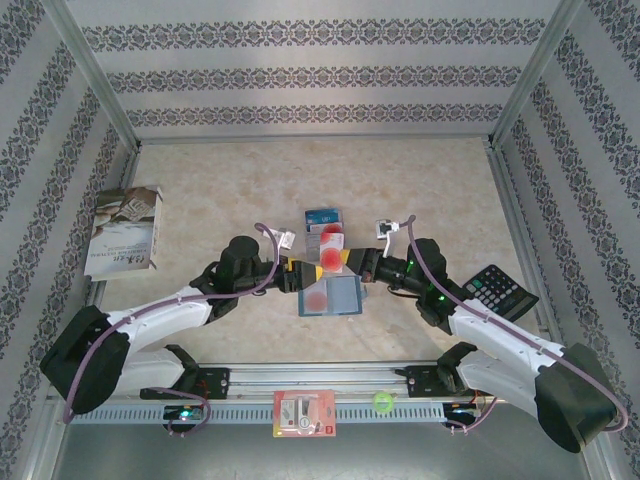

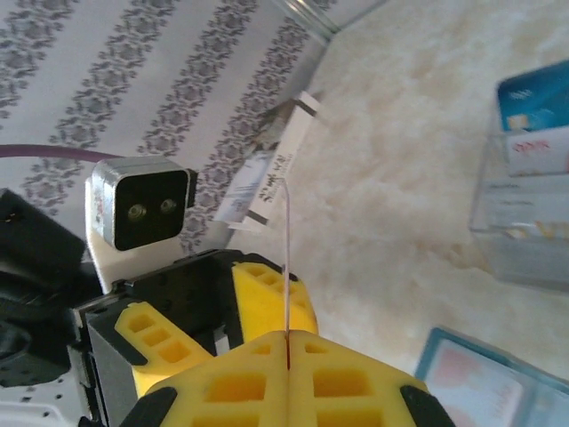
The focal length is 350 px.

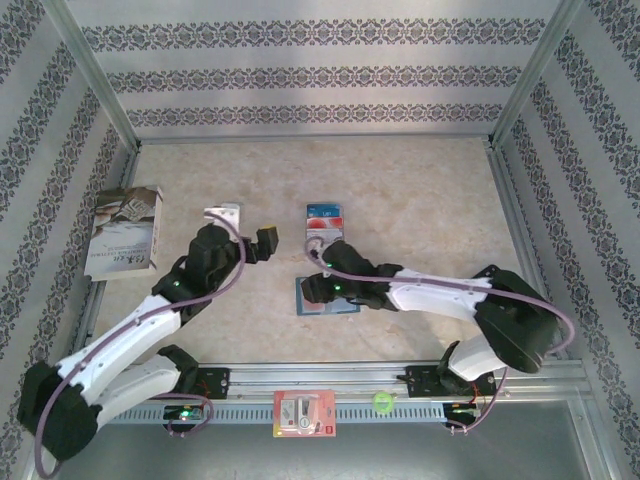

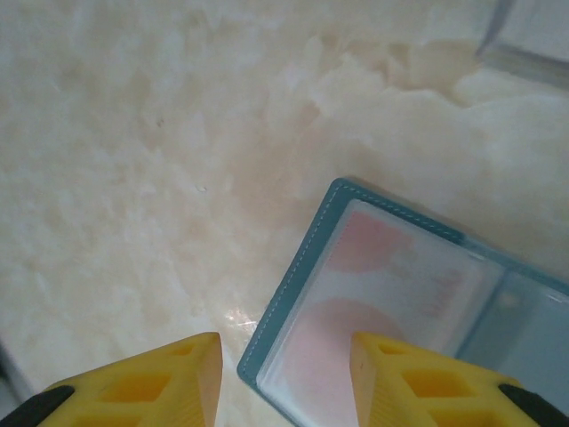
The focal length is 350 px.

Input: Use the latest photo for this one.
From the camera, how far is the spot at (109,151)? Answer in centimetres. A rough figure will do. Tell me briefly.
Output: Maybe 23 cm.
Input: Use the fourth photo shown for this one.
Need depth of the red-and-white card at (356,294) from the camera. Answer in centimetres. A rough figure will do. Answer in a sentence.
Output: It's about 15 cm away.
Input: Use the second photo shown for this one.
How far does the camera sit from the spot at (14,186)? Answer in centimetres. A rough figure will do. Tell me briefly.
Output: Maybe 60 cm.
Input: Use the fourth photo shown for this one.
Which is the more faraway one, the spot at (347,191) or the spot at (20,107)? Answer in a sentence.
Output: I think the spot at (20,107).
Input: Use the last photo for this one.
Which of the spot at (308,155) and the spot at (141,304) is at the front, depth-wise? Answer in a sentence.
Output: The spot at (308,155) sits closer.
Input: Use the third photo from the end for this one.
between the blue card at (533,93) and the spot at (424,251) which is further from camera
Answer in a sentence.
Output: The spot at (424,251) sits farther back.
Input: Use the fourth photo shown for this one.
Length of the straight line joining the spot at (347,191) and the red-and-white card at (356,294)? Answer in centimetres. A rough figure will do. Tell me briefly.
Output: Roughly 5 cm.
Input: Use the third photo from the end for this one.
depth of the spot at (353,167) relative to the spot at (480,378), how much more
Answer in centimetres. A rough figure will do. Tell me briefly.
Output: About 25 cm.
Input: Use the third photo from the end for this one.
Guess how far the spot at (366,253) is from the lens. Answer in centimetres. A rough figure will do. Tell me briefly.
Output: About 37 cm.
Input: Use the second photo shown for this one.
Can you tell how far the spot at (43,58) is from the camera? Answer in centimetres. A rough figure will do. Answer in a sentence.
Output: It's roughly 60 cm from the lens.
